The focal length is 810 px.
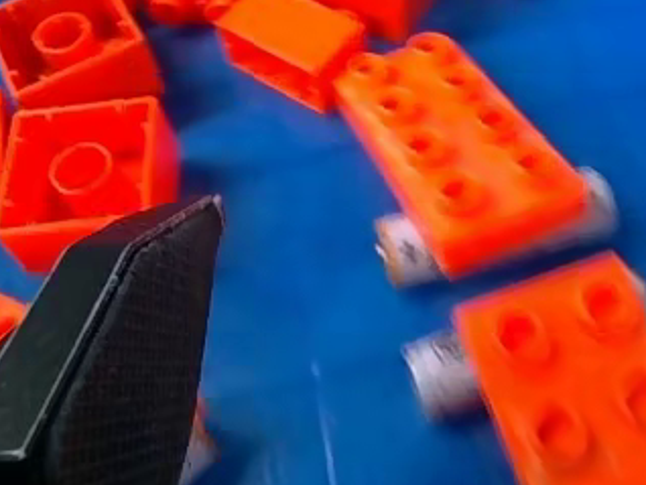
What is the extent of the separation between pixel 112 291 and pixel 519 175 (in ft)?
0.312

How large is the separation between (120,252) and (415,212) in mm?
85

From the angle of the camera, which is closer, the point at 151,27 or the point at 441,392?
the point at 441,392

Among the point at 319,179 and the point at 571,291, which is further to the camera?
the point at 319,179

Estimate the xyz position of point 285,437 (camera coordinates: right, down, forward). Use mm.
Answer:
(-6, 35, 149)

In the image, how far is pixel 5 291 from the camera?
0.172m

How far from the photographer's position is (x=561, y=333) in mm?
134

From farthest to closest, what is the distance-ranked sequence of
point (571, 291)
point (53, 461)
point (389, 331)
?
1. point (389, 331)
2. point (571, 291)
3. point (53, 461)

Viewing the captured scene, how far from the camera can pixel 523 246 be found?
0.495 feet

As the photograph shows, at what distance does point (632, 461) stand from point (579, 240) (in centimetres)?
4.9

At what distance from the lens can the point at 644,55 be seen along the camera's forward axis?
0.184 metres

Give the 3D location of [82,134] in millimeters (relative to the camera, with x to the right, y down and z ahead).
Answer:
(-50, -23, 170)

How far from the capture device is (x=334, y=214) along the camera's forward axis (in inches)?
6.84

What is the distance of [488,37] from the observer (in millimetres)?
194

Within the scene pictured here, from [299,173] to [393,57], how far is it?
33 mm

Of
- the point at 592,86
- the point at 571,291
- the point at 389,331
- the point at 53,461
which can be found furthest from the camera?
the point at 592,86

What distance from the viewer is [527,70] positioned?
0.187 meters

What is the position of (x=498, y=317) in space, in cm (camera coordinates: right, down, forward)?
(3.0, 1.2, 13.3)

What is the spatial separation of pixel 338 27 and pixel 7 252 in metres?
0.088

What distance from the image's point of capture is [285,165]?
0.181 m

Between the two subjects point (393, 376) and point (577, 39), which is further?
point (577, 39)

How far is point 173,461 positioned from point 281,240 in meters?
0.091

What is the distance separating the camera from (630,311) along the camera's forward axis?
132mm
